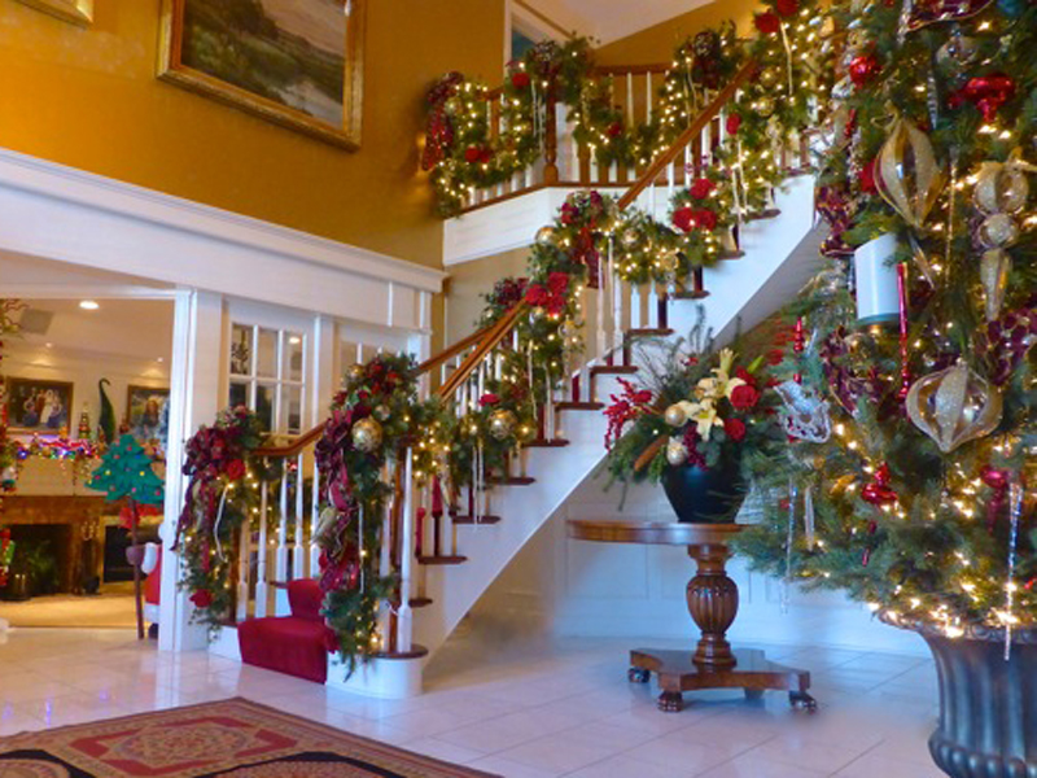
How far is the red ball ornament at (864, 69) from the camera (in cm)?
196.9
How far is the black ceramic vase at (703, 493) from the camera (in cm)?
364.3
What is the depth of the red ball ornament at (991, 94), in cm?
174.8
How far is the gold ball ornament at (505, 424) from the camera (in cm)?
407.4
